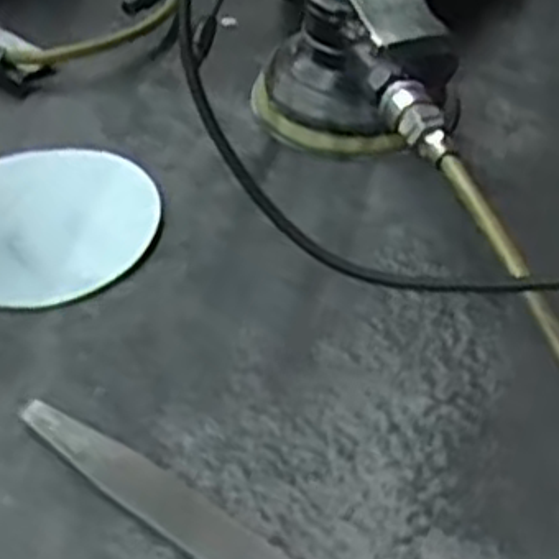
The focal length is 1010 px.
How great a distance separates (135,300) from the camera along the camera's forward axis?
0.47 m

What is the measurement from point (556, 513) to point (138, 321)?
194mm

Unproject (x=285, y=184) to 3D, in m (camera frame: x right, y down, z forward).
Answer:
(0.003, -0.050, 0.535)

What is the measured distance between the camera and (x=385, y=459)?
1.345ft

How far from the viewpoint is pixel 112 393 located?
17.03 inches

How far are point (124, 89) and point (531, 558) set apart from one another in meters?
0.36

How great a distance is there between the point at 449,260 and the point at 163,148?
173 mm

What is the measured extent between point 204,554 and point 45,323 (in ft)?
0.47

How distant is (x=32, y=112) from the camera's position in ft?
1.95

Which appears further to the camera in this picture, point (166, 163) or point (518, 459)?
point (166, 163)

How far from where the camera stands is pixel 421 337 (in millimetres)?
454

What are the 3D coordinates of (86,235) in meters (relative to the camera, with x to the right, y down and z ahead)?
(-0.096, -0.022, 0.500)

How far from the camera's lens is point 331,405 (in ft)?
1.41

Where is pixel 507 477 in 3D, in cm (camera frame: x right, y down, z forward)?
(8.8, 7.6, 40.4)

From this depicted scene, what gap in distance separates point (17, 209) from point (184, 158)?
9.5cm

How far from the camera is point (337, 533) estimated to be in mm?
386

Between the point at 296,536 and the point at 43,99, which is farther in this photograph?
the point at 43,99

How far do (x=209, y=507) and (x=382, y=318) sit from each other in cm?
12.5

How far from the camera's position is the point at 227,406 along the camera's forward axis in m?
0.43

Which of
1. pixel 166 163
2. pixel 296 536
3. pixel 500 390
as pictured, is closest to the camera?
pixel 296 536

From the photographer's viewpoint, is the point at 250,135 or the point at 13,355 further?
the point at 250,135

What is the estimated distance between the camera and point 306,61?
553mm

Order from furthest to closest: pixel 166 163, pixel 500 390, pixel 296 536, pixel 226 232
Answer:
pixel 166 163 → pixel 226 232 → pixel 500 390 → pixel 296 536
